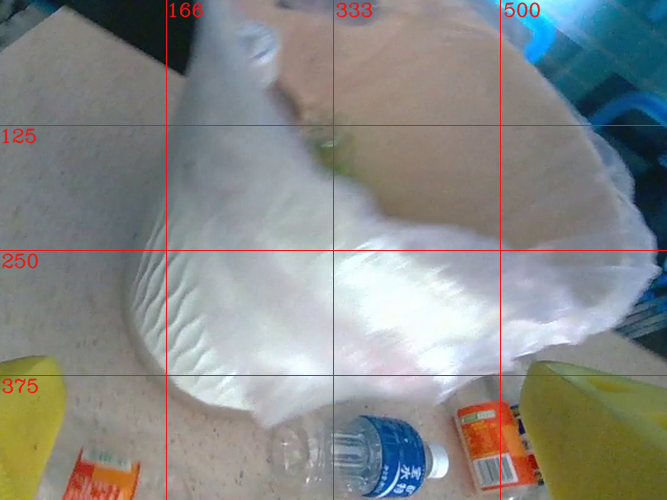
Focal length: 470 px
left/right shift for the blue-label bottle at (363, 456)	right by 5.9 cm
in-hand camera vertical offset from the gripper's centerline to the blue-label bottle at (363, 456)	down by 27.1 cm
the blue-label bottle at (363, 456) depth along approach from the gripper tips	17.6 cm
